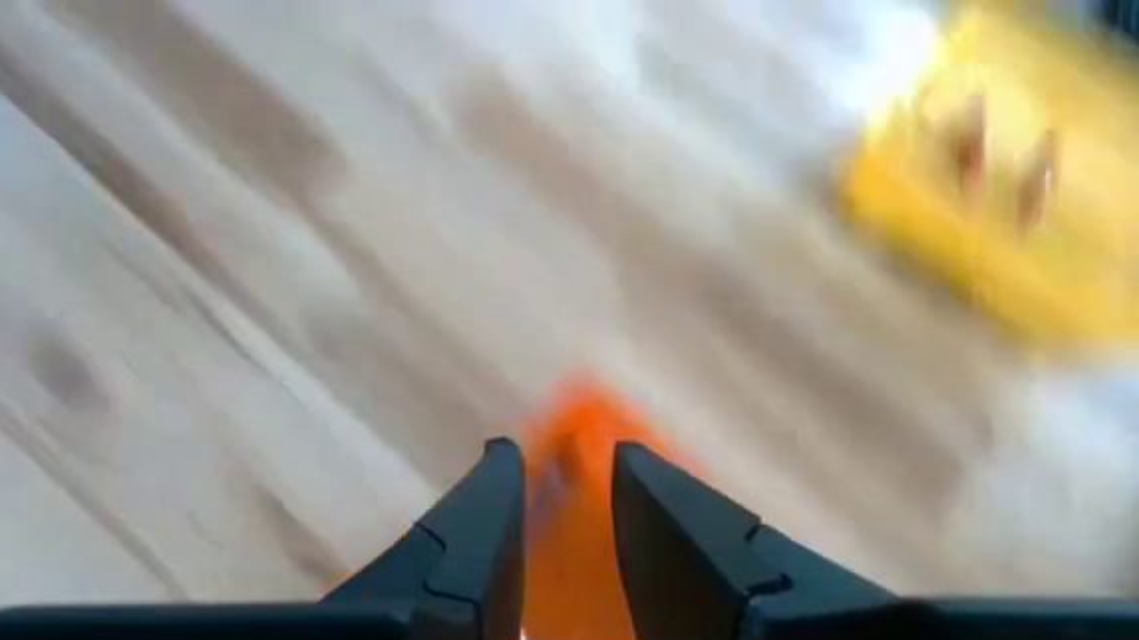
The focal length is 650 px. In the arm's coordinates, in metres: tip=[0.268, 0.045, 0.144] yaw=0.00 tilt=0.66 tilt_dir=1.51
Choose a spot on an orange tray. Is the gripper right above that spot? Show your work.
Orange tray: at (569, 519)
Where the gripper would land: (525, 519)
Error right in the picture ≈ 0.017 m
Error up in the picture ≈ 0.000 m
Picture right, in the arm's axes = (cos(yaw), sin(yaw)) = (cos(0.00), sin(0.00)) = (1.000, 0.000)
Picture up, in the arm's axes = (-sin(yaw), cos(yaw)) = (0.000, 1.000)
Move = error right · picture right + error up · picture up = 0.017 · (1.000, 0.000) + 0.000 · (0.000, 1.000) = (0.017, 0.000) m
New position = tip + move = (0.268, 0.045) + (0.017, 0.000) = (0.285, 0.045) m
Distance to move = √(0.017² + 0.000²) = 0.017 m
Lined up (within 0.02 m)? 0.017 < 0.02, so yes
